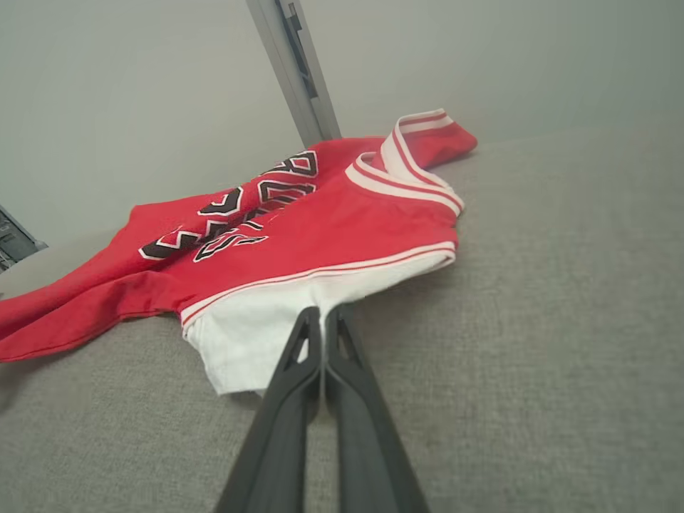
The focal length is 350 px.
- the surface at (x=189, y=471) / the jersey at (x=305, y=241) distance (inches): 5.5
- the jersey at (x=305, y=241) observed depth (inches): 8.8
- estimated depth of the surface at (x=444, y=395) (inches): 5.5
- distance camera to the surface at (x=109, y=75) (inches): 24.9
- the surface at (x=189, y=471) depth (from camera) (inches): 5.7
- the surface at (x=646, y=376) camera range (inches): 4.9
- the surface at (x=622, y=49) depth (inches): 18.5
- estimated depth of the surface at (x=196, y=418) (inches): 6.5
